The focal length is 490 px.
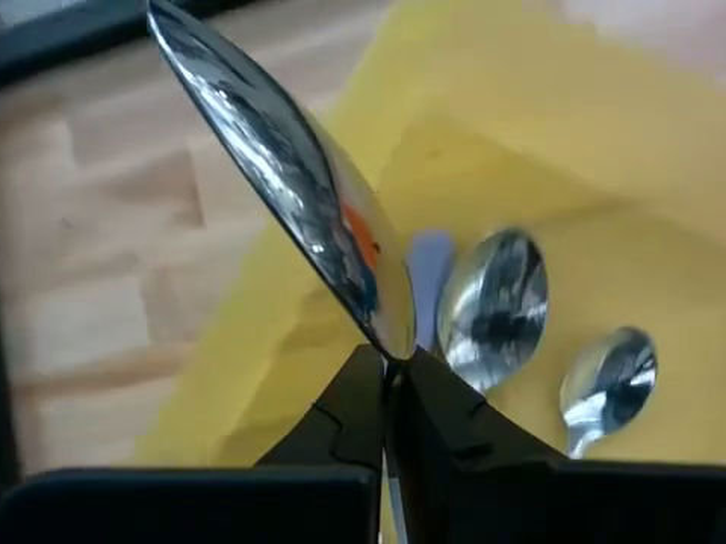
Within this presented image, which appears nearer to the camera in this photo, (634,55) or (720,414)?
(720,414)

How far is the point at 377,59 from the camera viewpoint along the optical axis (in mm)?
214

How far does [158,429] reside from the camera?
7.69 inches

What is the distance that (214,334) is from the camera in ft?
0.66

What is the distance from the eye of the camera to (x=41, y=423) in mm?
199

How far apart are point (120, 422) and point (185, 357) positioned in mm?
39

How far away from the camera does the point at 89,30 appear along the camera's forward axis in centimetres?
21.3

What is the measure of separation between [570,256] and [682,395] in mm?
64

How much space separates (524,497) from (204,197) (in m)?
0.20

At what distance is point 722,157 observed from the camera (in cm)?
19.8

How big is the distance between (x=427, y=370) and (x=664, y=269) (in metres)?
0.15

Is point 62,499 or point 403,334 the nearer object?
point 62,499

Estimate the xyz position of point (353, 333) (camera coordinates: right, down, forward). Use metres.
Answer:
(-0.004, 0.025, 0.197)

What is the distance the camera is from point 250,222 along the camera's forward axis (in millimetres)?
207

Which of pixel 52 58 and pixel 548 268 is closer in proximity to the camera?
pixel 548 268

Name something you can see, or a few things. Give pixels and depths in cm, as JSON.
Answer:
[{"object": "silver spoon", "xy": [283, 180], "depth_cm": 8.4}]

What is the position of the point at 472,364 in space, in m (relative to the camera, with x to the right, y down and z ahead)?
(0.040, 0.034, 0.181)

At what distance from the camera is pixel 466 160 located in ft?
0.67
